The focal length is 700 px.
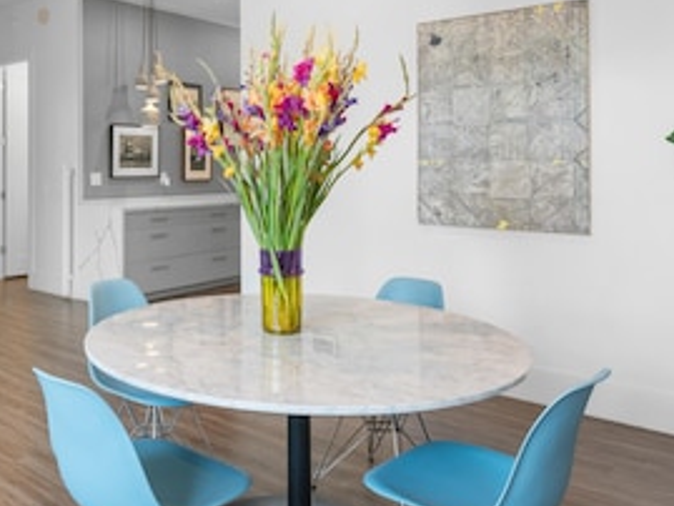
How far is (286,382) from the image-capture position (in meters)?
1.81

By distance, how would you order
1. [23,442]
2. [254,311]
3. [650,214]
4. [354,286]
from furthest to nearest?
[354,286] > [650,214] > [23,442] > [254,311]

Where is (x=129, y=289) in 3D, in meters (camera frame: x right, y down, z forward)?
(-0.90, 0.16, 2.93)

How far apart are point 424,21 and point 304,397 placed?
3.05 m

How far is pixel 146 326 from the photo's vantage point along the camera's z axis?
2.29 metres

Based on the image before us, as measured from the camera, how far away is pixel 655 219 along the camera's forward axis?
3.72 meters

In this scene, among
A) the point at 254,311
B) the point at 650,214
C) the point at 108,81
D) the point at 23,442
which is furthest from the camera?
the point at 108,81

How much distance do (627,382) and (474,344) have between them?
6.24 ft

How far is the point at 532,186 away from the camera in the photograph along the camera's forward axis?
3.95 metres

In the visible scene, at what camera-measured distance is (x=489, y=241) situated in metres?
4.13

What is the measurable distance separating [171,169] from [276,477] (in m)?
4.88

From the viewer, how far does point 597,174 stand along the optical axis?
382 centimetres

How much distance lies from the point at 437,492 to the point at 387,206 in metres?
2.61

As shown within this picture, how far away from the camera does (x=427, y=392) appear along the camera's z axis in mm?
1794

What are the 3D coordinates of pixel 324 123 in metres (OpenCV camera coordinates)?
(-0.05, -0.39, 2.12)

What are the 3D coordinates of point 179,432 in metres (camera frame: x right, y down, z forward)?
(-0.79, 0.87, 3.47)

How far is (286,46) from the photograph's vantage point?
4.68m

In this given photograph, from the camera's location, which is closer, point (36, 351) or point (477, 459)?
point (477, 459)

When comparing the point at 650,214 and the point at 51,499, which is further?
the point at 650,214

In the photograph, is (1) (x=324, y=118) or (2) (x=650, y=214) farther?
(2) (x=650, y=214)

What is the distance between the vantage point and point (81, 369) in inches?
169

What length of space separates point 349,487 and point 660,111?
89.6 inches

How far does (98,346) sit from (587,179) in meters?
2.72
